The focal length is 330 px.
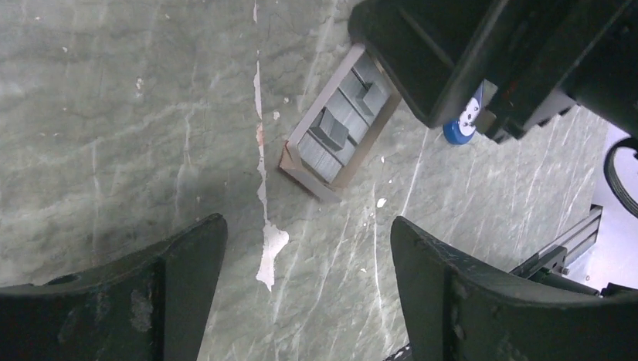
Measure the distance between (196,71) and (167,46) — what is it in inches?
0.52

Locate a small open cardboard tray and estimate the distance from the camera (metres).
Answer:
(302, 168), 0.174 metres

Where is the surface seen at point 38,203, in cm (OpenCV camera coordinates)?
(-9.5, 0.8, 11.1)

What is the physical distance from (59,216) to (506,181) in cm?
34.8

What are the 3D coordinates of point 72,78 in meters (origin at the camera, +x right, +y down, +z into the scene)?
(-0.082, -0.034, 0.110)

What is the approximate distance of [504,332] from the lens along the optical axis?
0.189ft

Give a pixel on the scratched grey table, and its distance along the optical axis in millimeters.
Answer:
(110,110), 118 millimeters

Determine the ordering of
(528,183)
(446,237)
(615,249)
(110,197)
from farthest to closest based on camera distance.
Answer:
(615,249) → (528,183) → (446,237) → (110,197)

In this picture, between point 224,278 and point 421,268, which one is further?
point 224,278

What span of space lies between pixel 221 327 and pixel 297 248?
0.06 m

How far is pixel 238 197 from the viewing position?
0.511ft

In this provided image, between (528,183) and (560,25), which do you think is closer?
(560,25)

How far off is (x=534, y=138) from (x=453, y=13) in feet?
0.94

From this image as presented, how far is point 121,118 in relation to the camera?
121mm

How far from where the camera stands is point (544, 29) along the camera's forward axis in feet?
0.37

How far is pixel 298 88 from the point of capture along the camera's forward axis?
0.16 metres

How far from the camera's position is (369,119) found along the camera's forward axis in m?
0.20

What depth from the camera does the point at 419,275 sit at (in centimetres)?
10.5

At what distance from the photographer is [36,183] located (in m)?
0.11
